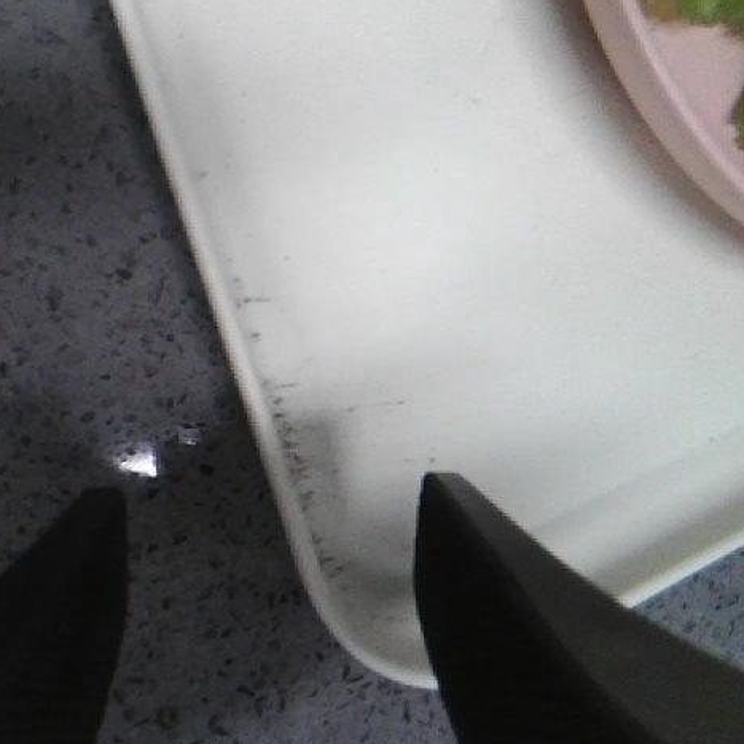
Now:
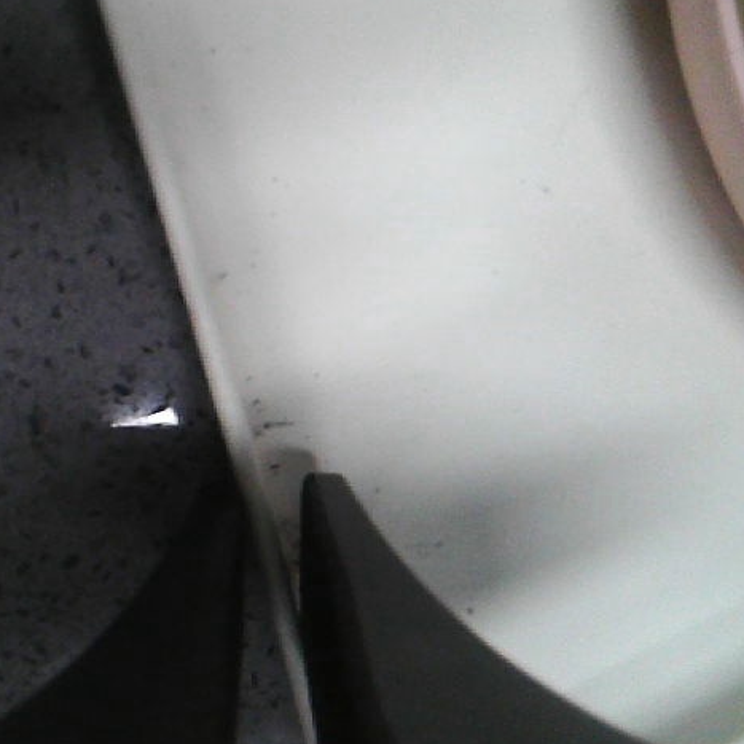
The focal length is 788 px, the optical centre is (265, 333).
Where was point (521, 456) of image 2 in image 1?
[470, 329]
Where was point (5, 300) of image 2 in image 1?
[23, 194]
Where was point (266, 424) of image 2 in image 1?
[247, 299]
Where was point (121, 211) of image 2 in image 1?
[115, 120]
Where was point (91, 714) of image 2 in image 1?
on the gripper
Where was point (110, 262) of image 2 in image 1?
[108, 163]
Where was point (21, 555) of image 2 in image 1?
[46, 405]
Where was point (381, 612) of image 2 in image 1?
on the gripper
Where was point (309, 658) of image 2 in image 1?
on the gripper
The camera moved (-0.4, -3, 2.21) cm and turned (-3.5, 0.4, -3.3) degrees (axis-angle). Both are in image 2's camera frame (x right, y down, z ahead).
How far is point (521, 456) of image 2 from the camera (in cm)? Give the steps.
Match in image 1: (470, 329)
Lens distortion: small
Corrected for the turn = (470, 329) rotated by (3.5, -0.4, 3.3) degrees = (466, 293)
Disparity in y = 293 - 456 = -163 px
Pixels from centre = 293 - 333 = -40 px
Depth = (focal length * move down - pixels from centre * move ahead) / disparity = (788 * (-3) - (-40) * 2.21) / (-163) = (-2364 - (-88.4)) / (-163) = -2275.6 / (-163) = 14.0 cm
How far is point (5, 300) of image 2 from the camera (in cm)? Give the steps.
Match in image 1: (23, 194)
Lens distortion: small
Corrected for the turn = (23, 194) rotated by (3.5, -0.4, 3.3) degrees = (24, 129)
Disparity in y = 129 - 300 = -171 px
Pixels from centre = 129 - 333 = -204 px
Depth = (focal length * move down - pixels from centre * move ahead) / disparity = (788 * (-3) - (-204) * 2.21) / (-171) = (-2364 - (-450.84)) / (-171) = -1913.16 / (-171) = 11.2 cm
